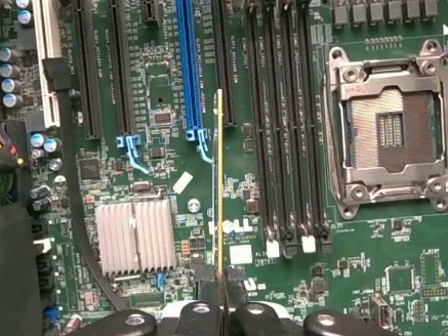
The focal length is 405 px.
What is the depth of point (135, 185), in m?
0.245
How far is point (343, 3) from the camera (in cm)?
23.7
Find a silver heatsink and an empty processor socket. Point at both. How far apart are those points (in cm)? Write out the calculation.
Silver heatsink: at (136, 235), depth: about 24.4 cm
Empty processor socket: at (394, 126), depth: about 23.8 cm
Gap in the image plane: about 16.7 cm
Depth gap = 24.4 - 23.8 = 0.6 cm
Total distance = sqrt(gap in the image plane^2 + depth gap^2) = sqrt(16.7^2 + 0.6^2) = 16.7 cm
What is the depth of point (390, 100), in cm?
23.6
